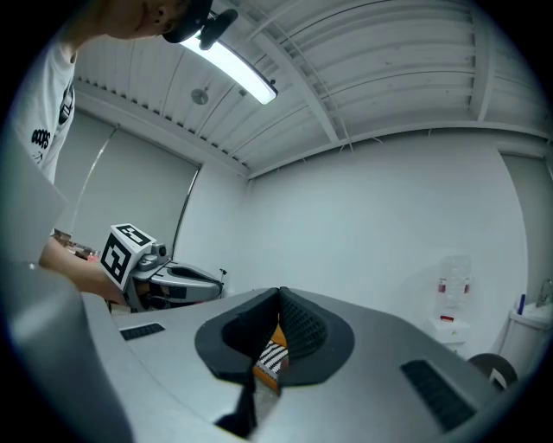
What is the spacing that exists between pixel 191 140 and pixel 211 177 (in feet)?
2.638

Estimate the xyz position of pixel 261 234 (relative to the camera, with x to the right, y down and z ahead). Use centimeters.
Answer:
(-27.1, 23.7, 226.8)

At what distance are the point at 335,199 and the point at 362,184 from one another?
380 mm

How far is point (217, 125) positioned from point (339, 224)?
239.8 cm

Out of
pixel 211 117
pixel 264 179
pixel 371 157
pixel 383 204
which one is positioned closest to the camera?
pixel 383 204

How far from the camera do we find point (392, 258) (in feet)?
3.222

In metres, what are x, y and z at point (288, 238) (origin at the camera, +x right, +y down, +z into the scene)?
(0.165, 0.259, 1.875)

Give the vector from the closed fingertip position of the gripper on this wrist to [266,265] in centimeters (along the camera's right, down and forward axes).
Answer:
(-15.3, 64.6, 187.1)

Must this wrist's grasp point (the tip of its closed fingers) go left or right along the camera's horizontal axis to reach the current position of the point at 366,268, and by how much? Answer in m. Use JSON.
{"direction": "right", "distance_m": 0.914}

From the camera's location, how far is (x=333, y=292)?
4.083 feet

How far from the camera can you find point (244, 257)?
7.778ft

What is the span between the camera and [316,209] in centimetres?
171.8

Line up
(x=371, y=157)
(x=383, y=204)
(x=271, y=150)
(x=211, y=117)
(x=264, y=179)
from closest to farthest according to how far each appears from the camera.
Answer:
1. (x=383, y=204)
2. (x=371, y=157)
3. (x=211, y=117)
4. (x=271, y=150)
5. (x=264, y=179)

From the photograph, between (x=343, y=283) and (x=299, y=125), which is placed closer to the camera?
(x=343, y=283)

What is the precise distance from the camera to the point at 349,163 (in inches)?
62.18

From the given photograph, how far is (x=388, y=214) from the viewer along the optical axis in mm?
1121

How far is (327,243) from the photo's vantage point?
4.851ft

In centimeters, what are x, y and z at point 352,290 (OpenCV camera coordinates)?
(77.4, 71.7, 113.9)

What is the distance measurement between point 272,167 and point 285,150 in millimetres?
394

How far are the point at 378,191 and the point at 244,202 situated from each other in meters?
2.501

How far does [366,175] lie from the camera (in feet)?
4.529

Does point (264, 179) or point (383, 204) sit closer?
point (383, 204)

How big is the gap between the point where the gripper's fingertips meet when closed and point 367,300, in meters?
1.463

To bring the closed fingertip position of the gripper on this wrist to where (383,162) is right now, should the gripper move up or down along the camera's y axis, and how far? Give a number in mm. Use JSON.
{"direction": "up", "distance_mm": 774}

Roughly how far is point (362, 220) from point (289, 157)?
1524 millimetres

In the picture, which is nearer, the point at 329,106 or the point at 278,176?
the point at 329,106

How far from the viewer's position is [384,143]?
4.246 feet
